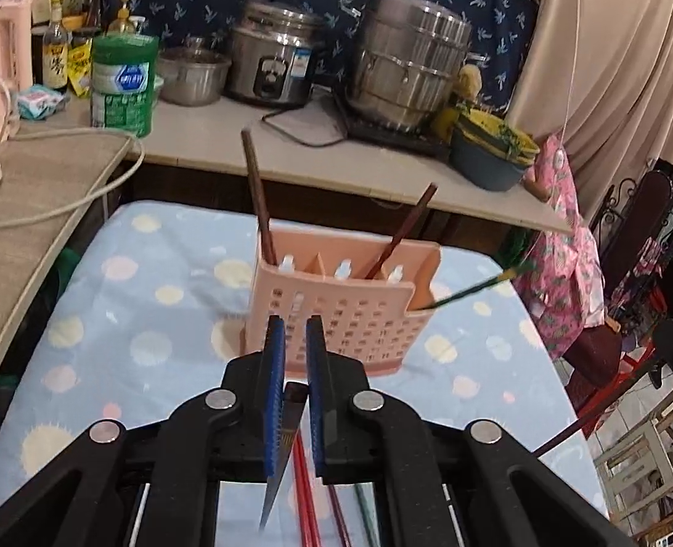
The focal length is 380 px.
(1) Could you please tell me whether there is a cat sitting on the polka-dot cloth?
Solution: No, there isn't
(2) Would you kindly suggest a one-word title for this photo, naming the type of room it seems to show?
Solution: Kitchen
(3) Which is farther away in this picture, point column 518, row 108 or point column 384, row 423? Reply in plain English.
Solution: Ranking point column 518, row 108 and point column 384, row 423 by depth, the farther comes out as point column 518, row 108.
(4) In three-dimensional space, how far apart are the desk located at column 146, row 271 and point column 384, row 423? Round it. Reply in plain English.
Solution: Point column 384, row 423 lies at a distance from the desk located at column 146, row 271 of about 44 cm.
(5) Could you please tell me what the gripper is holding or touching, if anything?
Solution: a dark, thin stick-like object
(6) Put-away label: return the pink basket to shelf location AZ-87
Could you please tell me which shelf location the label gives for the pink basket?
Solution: AZ-87
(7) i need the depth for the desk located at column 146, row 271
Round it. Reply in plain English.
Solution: By my estimate, the desk located at column 146, row 271 is 44 cm from the camera.
